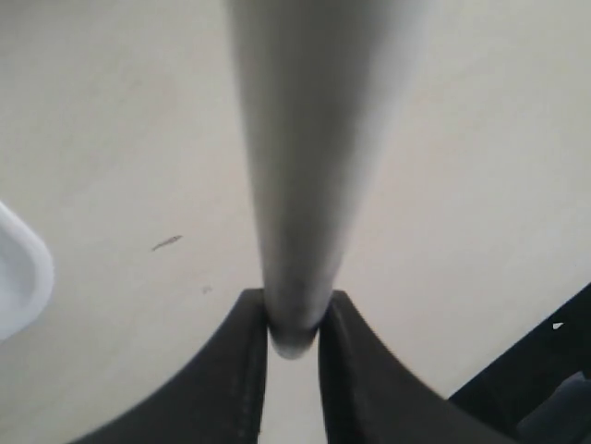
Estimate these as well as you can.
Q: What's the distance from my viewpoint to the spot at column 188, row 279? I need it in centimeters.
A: 21.2 cm
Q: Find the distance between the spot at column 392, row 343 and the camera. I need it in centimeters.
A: 26.9 cm
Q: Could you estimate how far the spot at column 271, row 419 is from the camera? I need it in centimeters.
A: 26.2 cm
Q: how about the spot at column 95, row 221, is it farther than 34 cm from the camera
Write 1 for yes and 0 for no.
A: 0
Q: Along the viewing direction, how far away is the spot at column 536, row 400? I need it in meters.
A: 0.448 m
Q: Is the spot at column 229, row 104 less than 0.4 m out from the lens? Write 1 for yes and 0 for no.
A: 1
